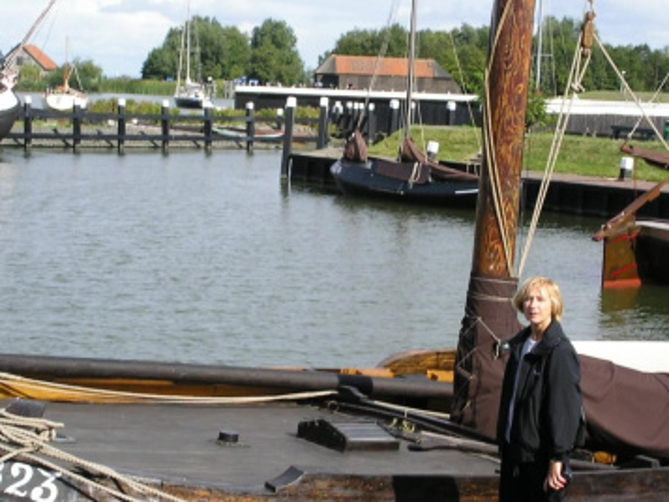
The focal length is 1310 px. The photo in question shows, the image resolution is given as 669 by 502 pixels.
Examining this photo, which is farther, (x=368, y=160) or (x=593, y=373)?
(x=368, y=160)

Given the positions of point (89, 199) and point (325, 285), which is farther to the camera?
point (89, 199)

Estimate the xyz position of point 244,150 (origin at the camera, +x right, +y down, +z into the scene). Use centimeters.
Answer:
(-486, -542, 7083)

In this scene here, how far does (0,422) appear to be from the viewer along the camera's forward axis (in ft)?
20.7

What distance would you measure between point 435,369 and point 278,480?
3.88 m

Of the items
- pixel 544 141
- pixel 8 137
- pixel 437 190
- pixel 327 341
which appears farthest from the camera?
pixel 8 137

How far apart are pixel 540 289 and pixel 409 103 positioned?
37.8m

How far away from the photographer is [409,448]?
7581 millimetres

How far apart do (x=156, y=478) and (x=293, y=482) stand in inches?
26.6

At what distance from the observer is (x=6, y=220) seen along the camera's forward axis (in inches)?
1318

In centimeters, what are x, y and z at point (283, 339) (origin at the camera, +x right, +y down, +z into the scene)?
(-72, 126, 1852)

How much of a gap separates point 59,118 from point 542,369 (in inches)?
2580

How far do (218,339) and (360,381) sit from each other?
978 cm

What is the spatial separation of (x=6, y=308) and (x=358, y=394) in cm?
1246

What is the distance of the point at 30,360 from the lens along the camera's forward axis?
8426mm

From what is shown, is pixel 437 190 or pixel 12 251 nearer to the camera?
pixel 12 251

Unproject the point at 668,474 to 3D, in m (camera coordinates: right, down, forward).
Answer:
(1.88, 1.26, 7.34)

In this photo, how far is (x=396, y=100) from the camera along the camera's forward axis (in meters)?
68.5

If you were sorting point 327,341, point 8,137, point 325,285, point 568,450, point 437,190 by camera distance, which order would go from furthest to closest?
point 8,137, point 437,190, point 325,285, point 327,341, point 568,450

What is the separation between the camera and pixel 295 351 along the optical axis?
17.7 m

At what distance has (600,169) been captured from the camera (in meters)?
43.9

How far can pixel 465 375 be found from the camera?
8.01 meters

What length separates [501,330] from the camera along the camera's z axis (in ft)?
26.1
